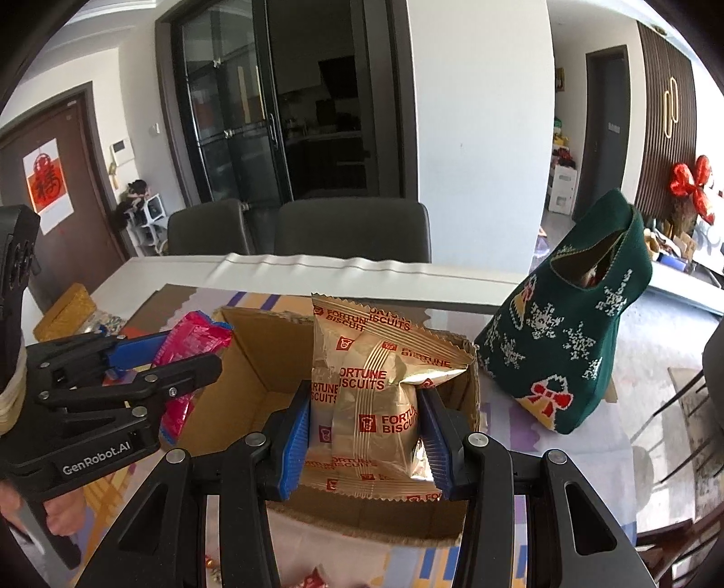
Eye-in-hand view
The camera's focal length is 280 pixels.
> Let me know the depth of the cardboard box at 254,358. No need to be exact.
29 cm
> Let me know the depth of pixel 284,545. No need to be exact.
20 cm
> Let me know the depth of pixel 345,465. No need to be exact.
10 cm
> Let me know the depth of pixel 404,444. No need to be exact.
9 cm
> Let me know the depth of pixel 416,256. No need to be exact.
58 cm
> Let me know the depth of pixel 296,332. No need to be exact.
24 cm
